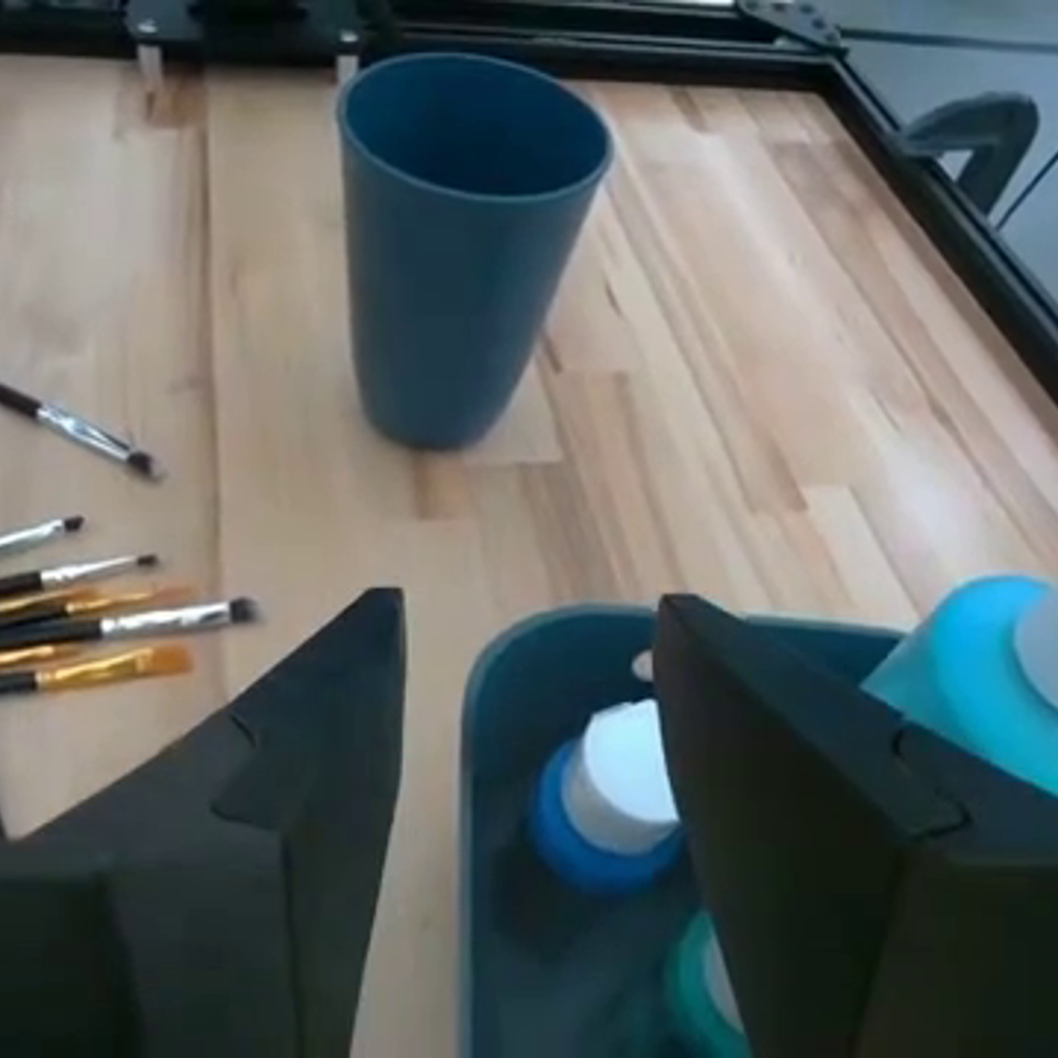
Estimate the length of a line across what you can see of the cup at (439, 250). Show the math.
Physical size ≈ 7.5 cm
Edge pixels: (347, 256), (575, 243)
Apparent size = √((575 - 347)² + (256 - 243)²) = 228 px
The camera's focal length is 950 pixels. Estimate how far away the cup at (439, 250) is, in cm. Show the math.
Distance = focal length × physical size / apparent size = 950 × 7.5 / 228 = 31.2 cm
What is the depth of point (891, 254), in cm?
50.9
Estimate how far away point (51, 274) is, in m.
0.407
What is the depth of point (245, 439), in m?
0.365
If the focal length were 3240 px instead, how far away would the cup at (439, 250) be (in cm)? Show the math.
Distance = focal length × physical size / apparent size = 3240 × 7.5 / 228 = 106.6 cm
